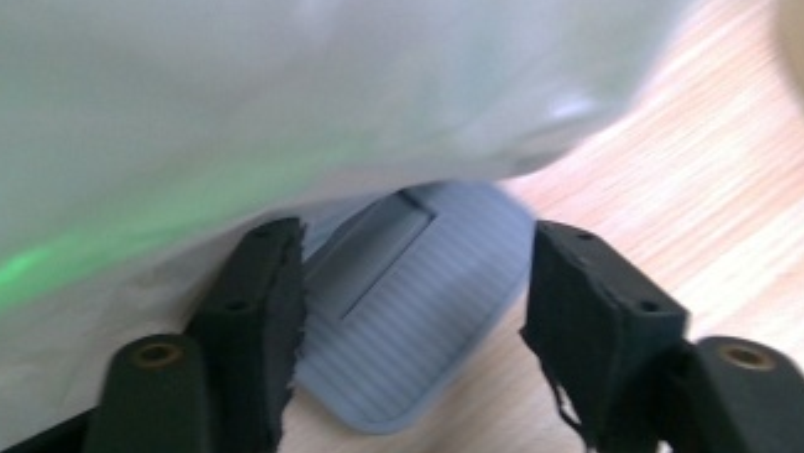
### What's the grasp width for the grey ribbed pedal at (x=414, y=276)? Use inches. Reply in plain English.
Around 1.7 inches across.

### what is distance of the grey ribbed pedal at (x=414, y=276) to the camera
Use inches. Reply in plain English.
It's roughly 5.3 inches from the lens.

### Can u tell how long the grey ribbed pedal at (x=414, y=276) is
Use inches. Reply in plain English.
Approximately 2.6 inches.

